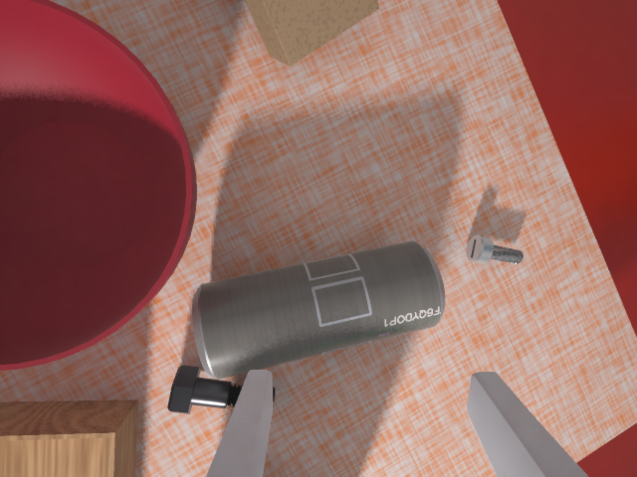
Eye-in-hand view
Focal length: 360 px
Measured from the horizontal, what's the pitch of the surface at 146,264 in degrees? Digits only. 48
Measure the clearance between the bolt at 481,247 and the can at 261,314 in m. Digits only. 0.04
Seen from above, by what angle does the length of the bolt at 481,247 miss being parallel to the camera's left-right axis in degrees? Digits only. 11
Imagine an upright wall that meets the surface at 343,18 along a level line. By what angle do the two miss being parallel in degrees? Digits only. 51
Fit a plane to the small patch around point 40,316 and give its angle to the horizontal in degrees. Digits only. 58
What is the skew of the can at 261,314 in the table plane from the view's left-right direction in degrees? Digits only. 11
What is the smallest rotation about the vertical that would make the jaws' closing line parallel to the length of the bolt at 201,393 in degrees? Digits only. 11
